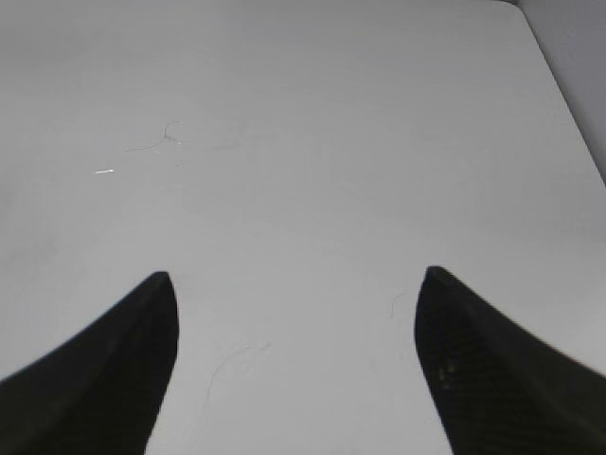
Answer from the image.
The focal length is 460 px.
Input: distance camera pixel (263, 120)
Answer in inches. A rough figure will do.
Output: Pixel (263, 120) sits about 18 inches away.
Input: Estimate how far from the lens pixel (7, 30) is. Answer in inches. A rough figure will do.
Output: About 22 inches.
Input: How far does the camera sit from pixel (73, 233) (inches)? A rough figure will do.
Output: About 15 inches.
Input: Distance from camera: which is greater, pixel (462, 268) or pixel (254, 130)?
Output: Pixel (254, 130), it's more distant.
